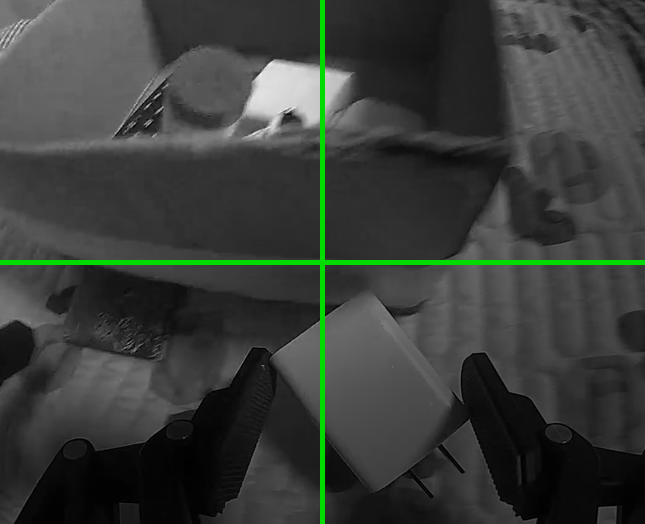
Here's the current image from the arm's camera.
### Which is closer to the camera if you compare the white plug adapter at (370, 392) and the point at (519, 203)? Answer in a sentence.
For the white plug adapter at (370, 392) versus the point at (519, 203), closer to the camera is the white plug adapter at (370, 392).

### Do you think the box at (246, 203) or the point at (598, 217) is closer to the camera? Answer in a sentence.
In the depth comparison of the box at (246, 203) and the point at (598, 217), the closer one is the box at (246, 203).

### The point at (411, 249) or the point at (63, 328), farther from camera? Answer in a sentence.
Measured from the camera, the farther of the point at (411, 249) and the point at (63, 328) is the point at (63, 328).

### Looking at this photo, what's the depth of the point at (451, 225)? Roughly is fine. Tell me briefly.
The depth of the point at (451, 225) is 0.08 m.

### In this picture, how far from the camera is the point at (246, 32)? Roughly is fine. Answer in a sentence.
Relative to the camera, the point at (246, 32) sits at a depth of 0.23 m.

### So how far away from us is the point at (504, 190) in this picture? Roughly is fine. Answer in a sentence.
Measured from the camera, the point at (504, 190) is 0.17 m away.

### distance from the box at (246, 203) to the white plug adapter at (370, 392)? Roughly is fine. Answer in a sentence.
The vector from the box at (246, 203) to the white plug adapter at (370, 392) has a length of 0.06 m.

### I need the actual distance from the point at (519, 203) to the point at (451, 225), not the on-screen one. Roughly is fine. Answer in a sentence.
A string stretched from the point at (519, 203) to the point at (451, 225) would measure 0.11 m.

